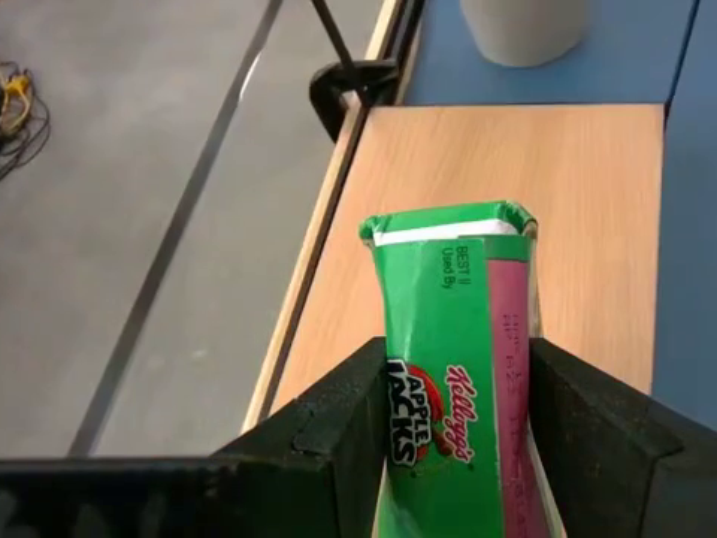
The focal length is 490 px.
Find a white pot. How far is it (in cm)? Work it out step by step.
Location: (525, 30)
Edge pixels: (472, 33), (581, 33)
Apparent span = 581 - 472 = 109 px
True span ≈ 8.2 cm
Distance from the camera = focal length * true span / apparent span = 490 * 8.2 / 109 = 36.9 cm
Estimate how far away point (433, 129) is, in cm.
32.5
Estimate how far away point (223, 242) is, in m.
1.480
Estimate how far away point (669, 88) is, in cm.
33.9
